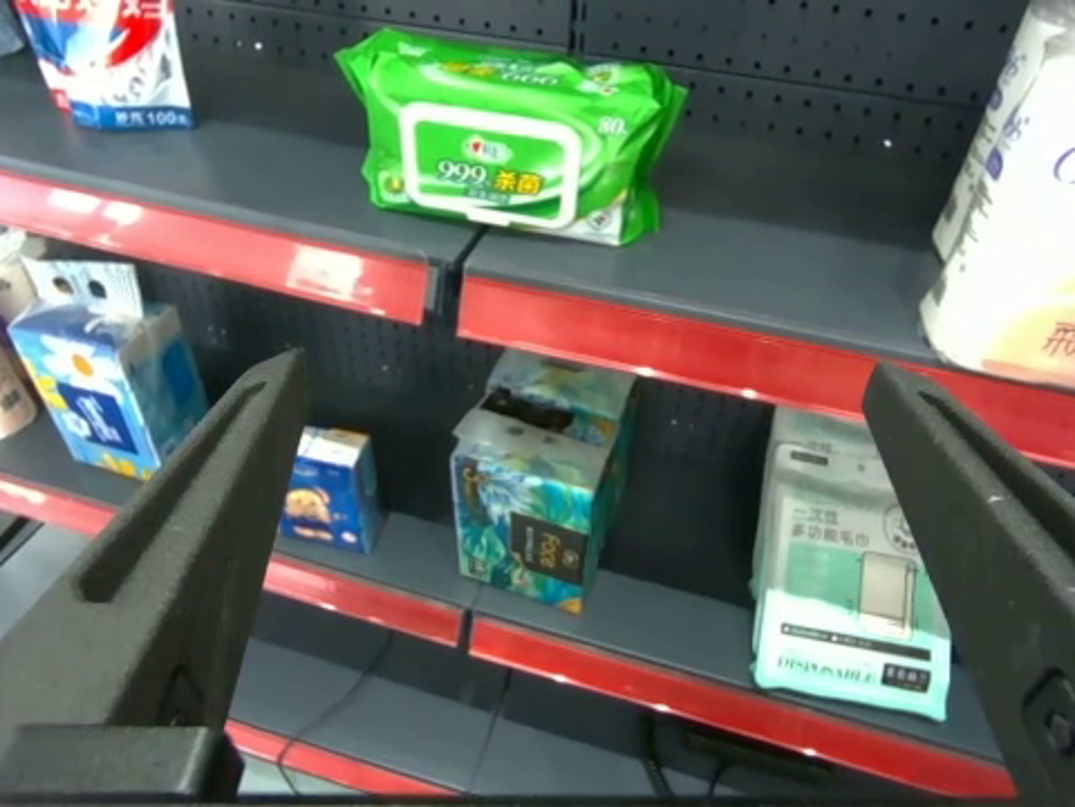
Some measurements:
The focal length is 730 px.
From the camera's view, would pushing the tissue pack on its right side make it slide toward the green packet located at (516, 133)?
(A) yes (B) no
B
Facing the lens head-on, would the tissue pack be off to your right or left?
(A) right (B) left
A
Cutting a taut straight cable from the camera to each object, which object, the tissue pack or the green packet located at (516, 133), gets the shorter cable?
(A) the tissue pack (B) the green packet
B
Suppose scene points in front of the lens get negative z values. Which object's z is the minimum of the two, the green packet located at (516, 133) or the tissue pack?
(A) the tissue pack (B) the green packet
A
